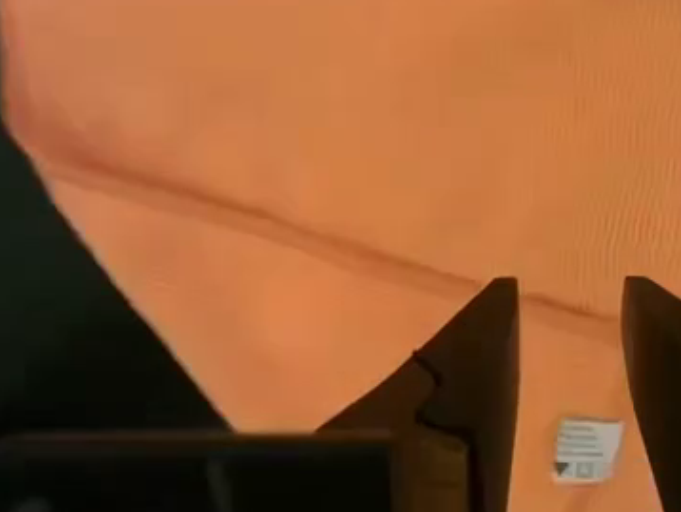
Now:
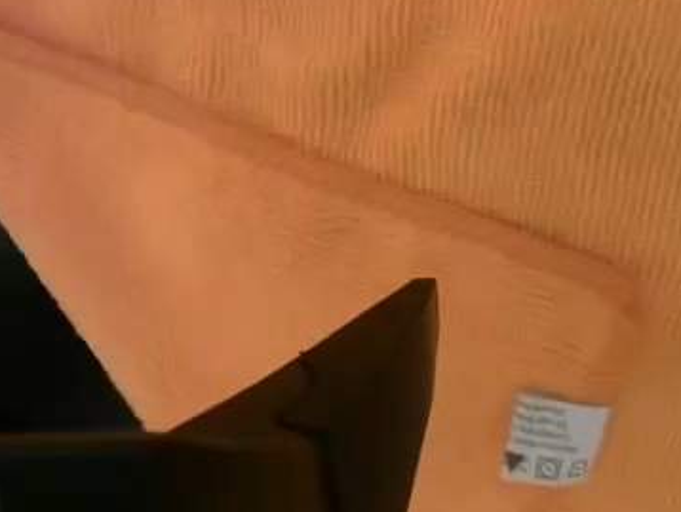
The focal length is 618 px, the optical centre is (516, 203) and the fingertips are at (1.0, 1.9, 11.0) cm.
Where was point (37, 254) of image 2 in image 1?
[180, 348]
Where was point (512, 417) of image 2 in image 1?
[558, 437]
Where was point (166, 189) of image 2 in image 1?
[289, 296]
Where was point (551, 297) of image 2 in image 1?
[580, 350]
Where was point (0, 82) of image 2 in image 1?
[158, 229]
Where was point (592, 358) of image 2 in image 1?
[609, 390]
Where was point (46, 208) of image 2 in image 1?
[193, 317]
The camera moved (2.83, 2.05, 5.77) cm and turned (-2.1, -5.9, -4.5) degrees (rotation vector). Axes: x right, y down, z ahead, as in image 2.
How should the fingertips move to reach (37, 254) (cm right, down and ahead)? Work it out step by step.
In image 1: (180, 348)
Lens distortion: small
With the camera's turn undone = (180, 348) rotated by (2.1, 5.9, 4.5) degrees = (252, 295)
Shift in x = 252 - 37 = 215 px
Pixels from centre = 252 - 516 = -264 px
Depth = (focal length × move right - pixels from centre × move ahead) / shift = (618 × 2.83 - (-264) × 5.77) / 215 = (1748.94 - (-1523.28)) / 215 = 3272.22 / 215 = 15.2 cm
Right of the camera ≈ -12.0 cm
Down from the camera ≈ 1.3 cm
Offset = (right, down, depth) - fingertips = (-12.0, 1.3, 15.2) - (1.0, 1.9, 11.0) = (-13.0, -0.6, 4.2) cm
Is that point where the fingertips would close? no
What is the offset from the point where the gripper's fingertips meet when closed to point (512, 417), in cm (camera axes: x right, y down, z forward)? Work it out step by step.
In image 1: (558, 437)
Lens distortion: small
With the camera's turn undone = (558, 437) rotated by (2.1, 5.9, 4.5) degrees = (604, 419)
Shift in x = 604 - 512 = 92 px
Pixels from centre = 604 - 516 = 88 px
Depth = (focal length × move right - pixels from centre × move ahead) / shift = (618 × 2.83 - 88 × 5.77) / 92 = (1748.94 - 507.76) / 92 = 1241.18 / 92 = 13.5 cm
Right of the camera = (x - centre x) × depth / focal length = (512 - 516) × 13.5 / 618 = -0.1 cm
Down from the camera = (y - centre y) × depth / focal length = (417 - 203) × 13.5 / 618 = 4.7 cm
Offset = (right, down, depth) - fingertips = (-0.1, 4.7, 13.5) - (1.0, 1.9, 11.0) = (-1.1, 2.8, 2.5) cm
Is that point where the fingertips would close? no
